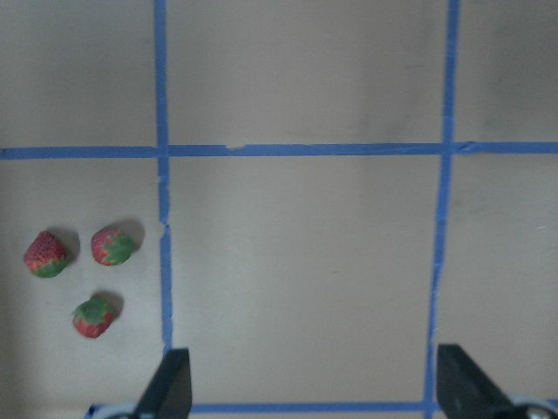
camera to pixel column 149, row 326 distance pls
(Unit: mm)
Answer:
About 370 millimeters.
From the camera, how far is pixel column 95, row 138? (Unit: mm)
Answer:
Estimated at 346 millimeters.
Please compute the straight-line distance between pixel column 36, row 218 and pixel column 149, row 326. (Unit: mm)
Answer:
Approximately 138 millimeters.
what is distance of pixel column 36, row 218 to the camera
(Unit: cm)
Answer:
Around 35.6 centimeters.
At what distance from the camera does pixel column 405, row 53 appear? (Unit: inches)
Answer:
Around 13.3 inches.
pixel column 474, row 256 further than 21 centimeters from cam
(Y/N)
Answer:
Y
